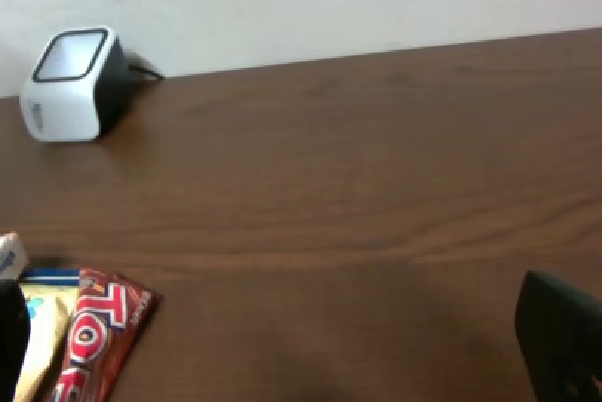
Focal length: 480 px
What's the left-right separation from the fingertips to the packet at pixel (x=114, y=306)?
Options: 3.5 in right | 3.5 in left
3.5 in left
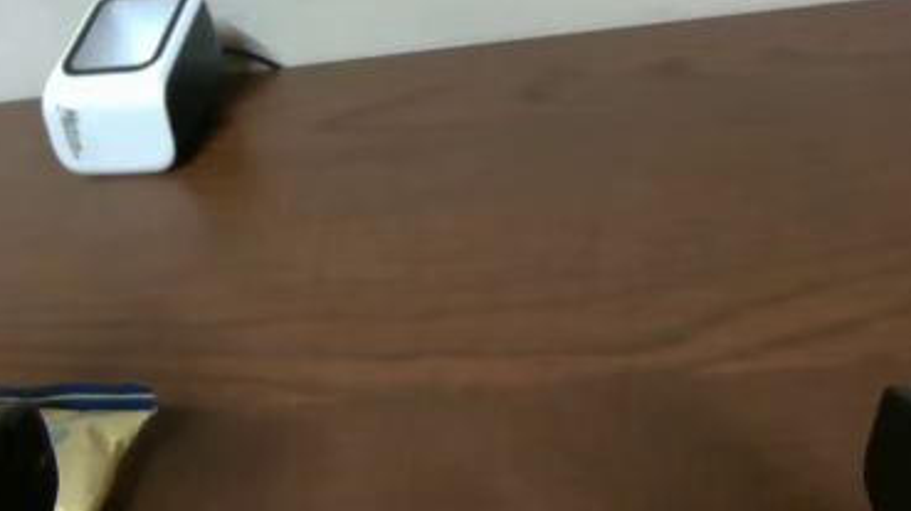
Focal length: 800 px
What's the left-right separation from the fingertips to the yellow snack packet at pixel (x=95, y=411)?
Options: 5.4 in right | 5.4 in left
5.4 in left
